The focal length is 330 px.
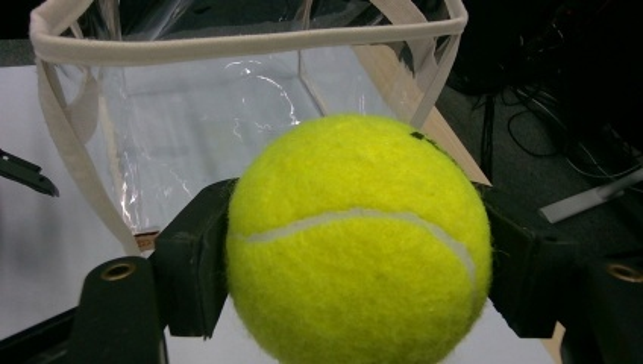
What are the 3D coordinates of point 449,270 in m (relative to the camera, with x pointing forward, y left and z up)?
(0.061, -0.024, -0.017)

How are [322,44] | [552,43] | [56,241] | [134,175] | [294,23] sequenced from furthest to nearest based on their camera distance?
[552,43]
[294,23]
[134,175]
[56,241]
[322,44]

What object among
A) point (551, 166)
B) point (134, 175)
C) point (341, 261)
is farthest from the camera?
point (551, 166)

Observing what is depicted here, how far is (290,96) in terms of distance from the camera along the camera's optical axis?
0.429 meters

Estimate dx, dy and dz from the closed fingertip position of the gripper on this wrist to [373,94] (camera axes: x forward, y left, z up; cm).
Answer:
(35.6, -6.6, 13.0)

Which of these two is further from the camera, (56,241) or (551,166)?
(551,166)

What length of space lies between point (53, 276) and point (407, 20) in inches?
14.69

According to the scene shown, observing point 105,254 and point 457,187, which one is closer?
point 457,187

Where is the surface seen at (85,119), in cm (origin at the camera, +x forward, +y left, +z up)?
(15.9, 11.4, 3.0)

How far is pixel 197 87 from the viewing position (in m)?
0.403

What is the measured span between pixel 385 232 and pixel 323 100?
15.46 inches

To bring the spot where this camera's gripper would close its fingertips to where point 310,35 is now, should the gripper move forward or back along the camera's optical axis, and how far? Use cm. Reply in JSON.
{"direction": "forward", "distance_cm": 5.0}

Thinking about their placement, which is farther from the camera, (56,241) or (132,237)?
(56,241)

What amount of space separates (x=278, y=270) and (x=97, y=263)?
0.950 ft

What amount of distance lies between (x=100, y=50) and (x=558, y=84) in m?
2.037

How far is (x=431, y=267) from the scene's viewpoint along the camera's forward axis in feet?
0.198

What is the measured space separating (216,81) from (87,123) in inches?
10.71

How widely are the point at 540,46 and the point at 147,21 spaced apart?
5.839 feet

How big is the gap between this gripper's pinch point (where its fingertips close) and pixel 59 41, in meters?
0.119

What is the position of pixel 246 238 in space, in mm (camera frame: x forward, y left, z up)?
(70, 16, -12)

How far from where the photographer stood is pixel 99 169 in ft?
1.064

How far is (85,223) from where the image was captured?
0.296 metres

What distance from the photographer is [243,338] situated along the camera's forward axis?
0.275 metres

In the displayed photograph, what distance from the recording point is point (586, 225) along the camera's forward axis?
128.4 cm

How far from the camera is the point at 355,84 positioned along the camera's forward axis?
46.9 cm

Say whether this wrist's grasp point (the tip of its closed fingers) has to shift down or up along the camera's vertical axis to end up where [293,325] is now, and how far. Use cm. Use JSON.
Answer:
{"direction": "down", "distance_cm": 2.1}

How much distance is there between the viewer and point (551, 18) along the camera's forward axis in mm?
1420
